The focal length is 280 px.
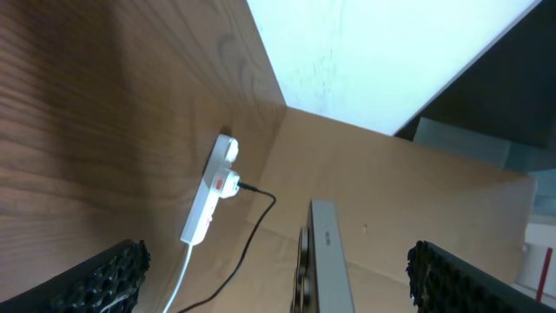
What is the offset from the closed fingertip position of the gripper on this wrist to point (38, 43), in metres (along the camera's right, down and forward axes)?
(-0.166, -0.112, 0.097)

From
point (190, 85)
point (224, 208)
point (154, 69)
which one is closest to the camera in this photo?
point (154, 69)

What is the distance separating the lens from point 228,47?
0.452 m

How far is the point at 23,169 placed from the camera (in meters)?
0.210

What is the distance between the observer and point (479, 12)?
0.319m

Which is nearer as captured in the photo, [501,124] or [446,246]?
[501,124]

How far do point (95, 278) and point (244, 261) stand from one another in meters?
0.880

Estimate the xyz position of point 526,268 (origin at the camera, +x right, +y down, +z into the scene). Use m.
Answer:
(2.164, 0.980, 2.461)

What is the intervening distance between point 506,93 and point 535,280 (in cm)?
270.2

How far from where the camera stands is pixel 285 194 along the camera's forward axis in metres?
0.914

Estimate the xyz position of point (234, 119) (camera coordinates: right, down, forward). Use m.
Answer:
(-0.093, -0.076, 0.577)

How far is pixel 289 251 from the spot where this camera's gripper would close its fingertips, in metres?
0.827

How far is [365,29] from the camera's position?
16.67 inches

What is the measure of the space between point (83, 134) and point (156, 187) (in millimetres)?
148

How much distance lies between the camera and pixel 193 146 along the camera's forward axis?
44.6cm

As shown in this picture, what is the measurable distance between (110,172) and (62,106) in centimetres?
9.2

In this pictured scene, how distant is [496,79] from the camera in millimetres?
551

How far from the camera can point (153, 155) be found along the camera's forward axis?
0.355 meters

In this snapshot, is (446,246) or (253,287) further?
(253,287)

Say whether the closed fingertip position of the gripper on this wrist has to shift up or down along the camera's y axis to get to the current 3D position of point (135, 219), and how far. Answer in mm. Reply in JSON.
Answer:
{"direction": "down", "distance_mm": 47}

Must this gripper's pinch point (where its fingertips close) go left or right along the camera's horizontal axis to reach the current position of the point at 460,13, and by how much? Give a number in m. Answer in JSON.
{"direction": "right", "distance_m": 0.214}

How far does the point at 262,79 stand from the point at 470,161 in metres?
0.655

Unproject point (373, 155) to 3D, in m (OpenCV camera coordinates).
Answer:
(0.293, -0.005, 0.883)

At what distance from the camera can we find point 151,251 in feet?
1.398

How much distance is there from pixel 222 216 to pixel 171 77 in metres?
0.429

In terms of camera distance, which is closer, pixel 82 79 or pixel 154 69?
pixel 82 79

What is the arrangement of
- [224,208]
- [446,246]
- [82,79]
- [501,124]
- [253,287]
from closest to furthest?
1. [82,79]
2. [224,208]
3. [501,124]
4. [446,246]
5. [253,287]
